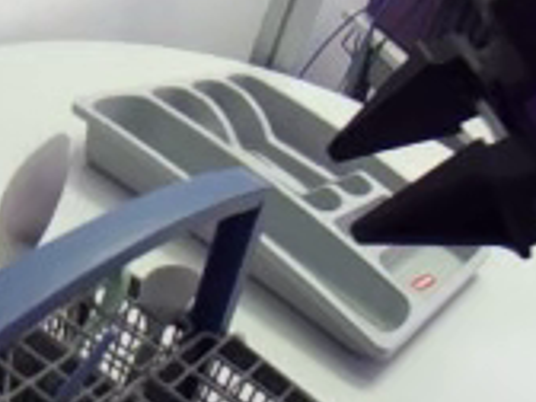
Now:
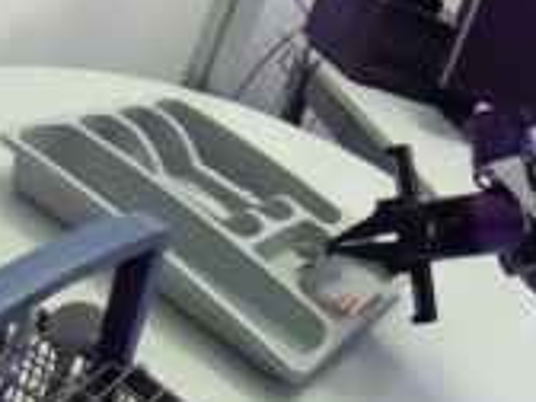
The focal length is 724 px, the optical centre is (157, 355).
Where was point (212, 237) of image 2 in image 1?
[292, 211]
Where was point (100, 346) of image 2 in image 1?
[194, 313]
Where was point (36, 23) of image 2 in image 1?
[101, 1]
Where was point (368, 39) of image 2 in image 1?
[432, 20]
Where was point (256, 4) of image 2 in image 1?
out of view
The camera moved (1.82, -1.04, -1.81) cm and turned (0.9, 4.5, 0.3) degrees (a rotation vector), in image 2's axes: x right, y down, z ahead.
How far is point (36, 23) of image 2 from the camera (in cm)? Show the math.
Same point in image 1: (101, 1)
Lens distortion: too large to triangulate
Depth ≈ 99.3 cm
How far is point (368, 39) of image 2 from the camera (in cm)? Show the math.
Same point in image 1: (432, 20)
Lens distortion: too large to triangulate
Depth ≈ 131.0 cm
